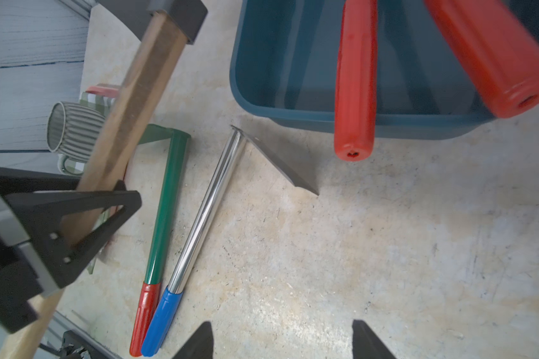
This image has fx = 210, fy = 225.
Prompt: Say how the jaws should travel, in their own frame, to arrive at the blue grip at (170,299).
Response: 16.8cm to the left, 17.0cm down and 15.7cm forward

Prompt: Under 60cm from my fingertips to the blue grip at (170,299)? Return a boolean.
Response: true

